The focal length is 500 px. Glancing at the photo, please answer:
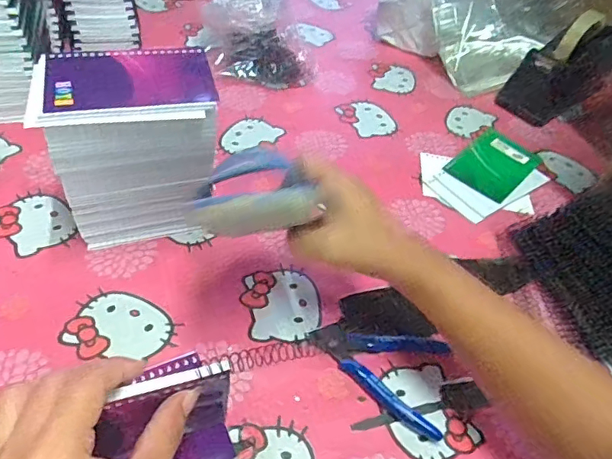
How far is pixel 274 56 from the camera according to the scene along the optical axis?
0.692 metres

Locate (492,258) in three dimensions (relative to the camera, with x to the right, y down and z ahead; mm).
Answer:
(198, 30, 554)

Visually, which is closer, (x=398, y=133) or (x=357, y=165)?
(x=357, y=165)

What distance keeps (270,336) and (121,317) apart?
0.439 ft

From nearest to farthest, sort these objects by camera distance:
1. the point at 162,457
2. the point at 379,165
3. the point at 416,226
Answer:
the point at 162,457
the point at 416,226
the point at 379,165

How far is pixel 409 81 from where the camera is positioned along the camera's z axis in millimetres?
779

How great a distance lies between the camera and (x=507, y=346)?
0.369m

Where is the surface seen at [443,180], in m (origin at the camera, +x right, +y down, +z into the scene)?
(0.166, -0.060, 0.621)

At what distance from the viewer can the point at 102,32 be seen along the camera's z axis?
0.707m

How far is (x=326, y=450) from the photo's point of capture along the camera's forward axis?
395 mm

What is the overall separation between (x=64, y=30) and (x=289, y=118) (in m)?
0.349

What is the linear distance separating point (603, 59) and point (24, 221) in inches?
32.76

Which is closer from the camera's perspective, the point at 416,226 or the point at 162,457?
the point at 162,457

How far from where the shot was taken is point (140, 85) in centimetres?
39.0

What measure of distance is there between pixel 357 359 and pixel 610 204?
1.059 ft

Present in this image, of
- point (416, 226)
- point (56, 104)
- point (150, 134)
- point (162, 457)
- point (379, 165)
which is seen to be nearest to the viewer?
point (162, 457)

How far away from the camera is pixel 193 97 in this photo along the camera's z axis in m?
0.392

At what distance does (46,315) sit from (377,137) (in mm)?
447

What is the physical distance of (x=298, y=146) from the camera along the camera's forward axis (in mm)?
634

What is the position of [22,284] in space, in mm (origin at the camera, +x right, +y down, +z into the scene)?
(-260, 50, 450)

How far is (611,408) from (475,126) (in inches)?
18.38

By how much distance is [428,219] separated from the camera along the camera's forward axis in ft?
1.912

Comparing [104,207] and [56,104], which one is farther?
[104,207]
